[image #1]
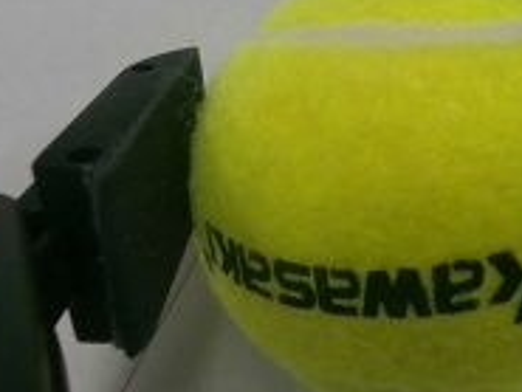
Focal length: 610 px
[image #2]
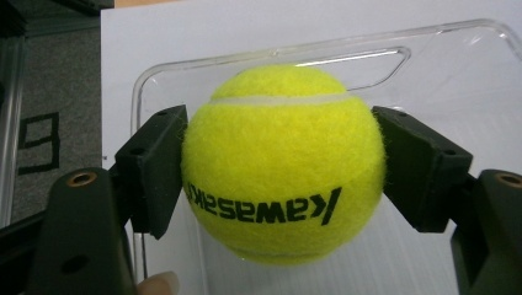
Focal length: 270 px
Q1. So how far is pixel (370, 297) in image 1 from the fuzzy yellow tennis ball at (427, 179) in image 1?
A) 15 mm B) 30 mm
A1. A)

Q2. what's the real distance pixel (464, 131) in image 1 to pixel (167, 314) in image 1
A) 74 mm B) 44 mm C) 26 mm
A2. A)

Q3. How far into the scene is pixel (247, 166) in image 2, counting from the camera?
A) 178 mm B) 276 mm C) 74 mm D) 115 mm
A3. C)

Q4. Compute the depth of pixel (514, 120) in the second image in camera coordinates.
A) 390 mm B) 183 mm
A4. B)

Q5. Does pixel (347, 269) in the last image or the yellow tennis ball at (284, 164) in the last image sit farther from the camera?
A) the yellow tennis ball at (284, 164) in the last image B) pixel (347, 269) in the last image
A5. B)

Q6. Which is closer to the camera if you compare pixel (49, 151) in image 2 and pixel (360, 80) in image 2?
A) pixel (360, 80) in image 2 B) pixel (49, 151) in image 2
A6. A)

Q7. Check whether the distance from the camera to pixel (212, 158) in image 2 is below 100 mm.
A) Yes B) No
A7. A)

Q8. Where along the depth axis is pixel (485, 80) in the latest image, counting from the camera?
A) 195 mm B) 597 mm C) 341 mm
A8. A)

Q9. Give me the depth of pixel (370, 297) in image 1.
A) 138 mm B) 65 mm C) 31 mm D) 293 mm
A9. B)

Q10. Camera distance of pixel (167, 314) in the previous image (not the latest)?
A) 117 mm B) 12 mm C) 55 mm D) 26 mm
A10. A)

